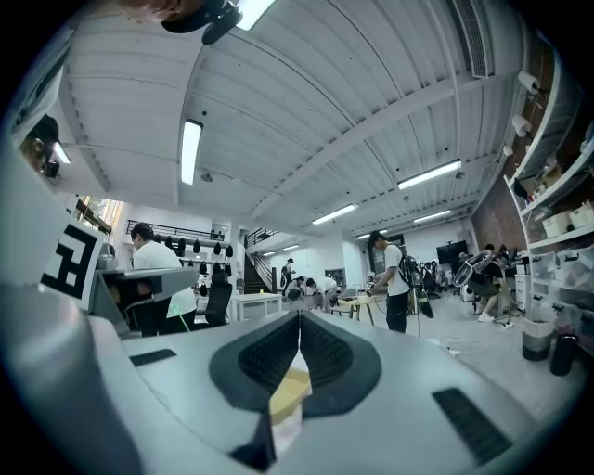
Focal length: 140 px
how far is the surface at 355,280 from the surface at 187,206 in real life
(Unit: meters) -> about 5.819 m
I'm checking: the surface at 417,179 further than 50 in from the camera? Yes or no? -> yes
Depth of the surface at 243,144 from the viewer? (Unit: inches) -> about 69.9 in
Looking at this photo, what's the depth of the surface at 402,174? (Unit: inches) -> about 96.1 in
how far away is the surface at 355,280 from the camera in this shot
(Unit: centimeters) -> about 493.0 cm
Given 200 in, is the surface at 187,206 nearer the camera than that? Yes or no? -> yes
